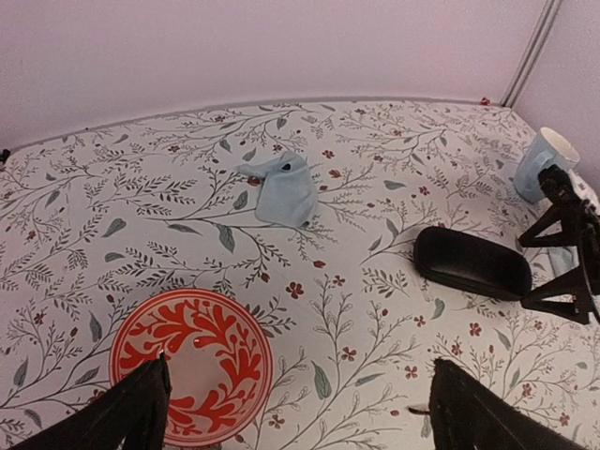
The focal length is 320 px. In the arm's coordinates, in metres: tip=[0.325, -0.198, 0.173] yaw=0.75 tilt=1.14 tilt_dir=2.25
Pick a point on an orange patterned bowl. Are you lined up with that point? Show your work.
Orange patterned bowl: pixel (213, 342)
Where the gripper would land if lowered vertically: (267, 418)
Gap right in the image ≈ -0.047 m
Gap up in the image ≈ 0.058 m
Image right, in the arm's axes = (cos(yaw), sin(yaw)) = (cos(0.75), sin(0.75)) = (0.732, 0.682)
Image up, in the arm's axes = (-sin(yaw), cos(yaw)) = (-0.682, 0.732)
Move = gap right × image right + gap up × image up = -0.047 × (0.732, 0.682) + 0.058 × (-0.682, 0.732) = (-0.074, 0.010) m
New position = tip + move = (0.325, -0.198) + (-0.074, 0.010) = (0.251, -0.188) m
Distance to move = √((-0.074)² + 0.010²) = 0.075 m
Lined up (within 0.02 m)? 0.075 ≥ 0.02, so no
